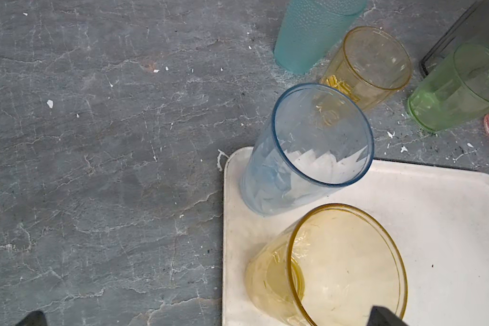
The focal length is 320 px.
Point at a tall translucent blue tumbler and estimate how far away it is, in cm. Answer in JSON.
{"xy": [316, 4], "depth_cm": 34.6}
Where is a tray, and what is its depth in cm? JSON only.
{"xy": [478, 309], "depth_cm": 36.1}
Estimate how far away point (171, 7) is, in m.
0.46
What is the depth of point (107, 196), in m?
0.34
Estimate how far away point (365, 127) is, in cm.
25.7
